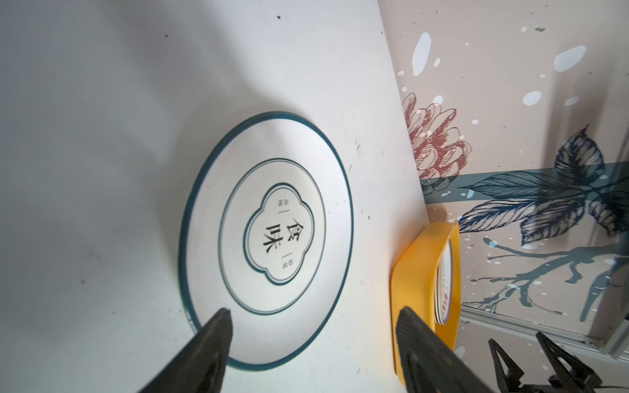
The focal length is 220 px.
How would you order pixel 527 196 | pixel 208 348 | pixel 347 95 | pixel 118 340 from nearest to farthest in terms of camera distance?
pixel 208 348, pixel 118 340, pixel 347 95, pixel 527 196

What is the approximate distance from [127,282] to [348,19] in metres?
0.335

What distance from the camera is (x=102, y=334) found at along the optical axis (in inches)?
3.98

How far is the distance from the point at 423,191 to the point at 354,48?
1.416 ft

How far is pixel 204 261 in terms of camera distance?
0.139 m

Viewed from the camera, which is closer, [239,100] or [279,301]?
[239,100]

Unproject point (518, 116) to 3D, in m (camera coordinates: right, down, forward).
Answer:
(0.375, -0.129, 0.403)

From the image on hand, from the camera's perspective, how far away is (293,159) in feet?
0.663

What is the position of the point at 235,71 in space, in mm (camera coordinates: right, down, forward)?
(-56, -79, 157)

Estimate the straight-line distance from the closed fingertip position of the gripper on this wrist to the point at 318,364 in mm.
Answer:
178

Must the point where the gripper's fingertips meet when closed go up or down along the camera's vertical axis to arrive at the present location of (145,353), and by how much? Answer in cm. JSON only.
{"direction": "down", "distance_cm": 2.7}

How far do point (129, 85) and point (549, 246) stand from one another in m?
0.842

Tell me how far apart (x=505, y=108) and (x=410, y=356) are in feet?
1.613

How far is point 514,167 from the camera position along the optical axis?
1.533 ft

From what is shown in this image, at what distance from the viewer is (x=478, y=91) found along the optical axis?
15.87 inches

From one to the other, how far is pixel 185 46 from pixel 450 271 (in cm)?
66.2

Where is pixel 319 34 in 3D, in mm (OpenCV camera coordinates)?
(6, -157, 236)

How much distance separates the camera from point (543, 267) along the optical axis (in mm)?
607

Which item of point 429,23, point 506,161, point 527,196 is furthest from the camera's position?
point 527,196

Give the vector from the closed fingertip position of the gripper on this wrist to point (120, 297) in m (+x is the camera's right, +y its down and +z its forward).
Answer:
(-0.093, -0.003, 0.013)

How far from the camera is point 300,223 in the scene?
20.9cm

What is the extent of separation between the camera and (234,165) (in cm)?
15.6

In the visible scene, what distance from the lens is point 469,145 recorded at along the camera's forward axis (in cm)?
47.5

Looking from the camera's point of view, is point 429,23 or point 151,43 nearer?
point 151,43

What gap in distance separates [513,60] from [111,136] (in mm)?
517

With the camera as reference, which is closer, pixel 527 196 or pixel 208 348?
pixel 208 348

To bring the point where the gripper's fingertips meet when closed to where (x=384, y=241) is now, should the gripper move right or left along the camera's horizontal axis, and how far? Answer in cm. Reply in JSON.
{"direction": "right", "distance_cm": 12.0}
